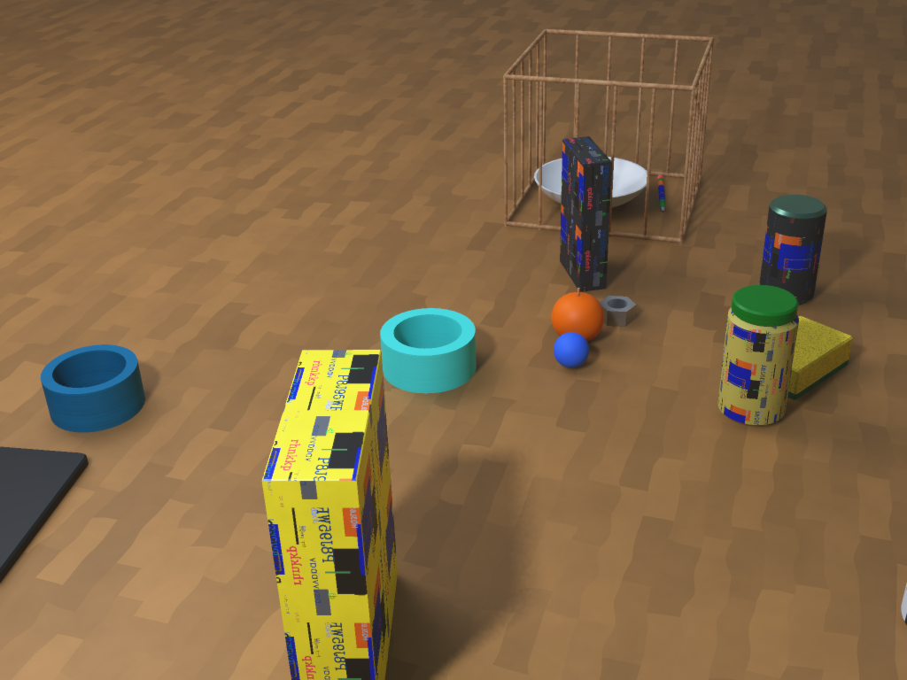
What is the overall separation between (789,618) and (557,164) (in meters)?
0.936

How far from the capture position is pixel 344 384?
0.784 m

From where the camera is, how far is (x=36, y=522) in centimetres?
99.7

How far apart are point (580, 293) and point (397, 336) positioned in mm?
217

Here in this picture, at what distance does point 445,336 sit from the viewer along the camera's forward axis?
1248mm

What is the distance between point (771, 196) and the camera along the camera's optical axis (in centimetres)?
161.9

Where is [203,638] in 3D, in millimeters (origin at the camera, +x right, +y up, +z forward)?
(-202, -242, 881)

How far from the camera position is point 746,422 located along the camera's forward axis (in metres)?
1.106

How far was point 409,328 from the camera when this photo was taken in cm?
123.9

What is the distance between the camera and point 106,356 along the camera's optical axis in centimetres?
119.4

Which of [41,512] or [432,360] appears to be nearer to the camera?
[41,512]

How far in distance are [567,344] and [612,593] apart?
0.353 meters

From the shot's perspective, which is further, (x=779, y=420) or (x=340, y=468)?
(x=779, y=420)

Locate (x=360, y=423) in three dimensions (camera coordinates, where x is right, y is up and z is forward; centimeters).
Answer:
(-6.4, -5.7, 74.0)

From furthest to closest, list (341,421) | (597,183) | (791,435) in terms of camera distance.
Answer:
(597,183)
(791,435)
(341,421)

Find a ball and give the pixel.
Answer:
(571, 350)

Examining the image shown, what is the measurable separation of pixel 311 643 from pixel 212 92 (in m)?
1.591

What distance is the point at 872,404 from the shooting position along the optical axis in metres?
1.141
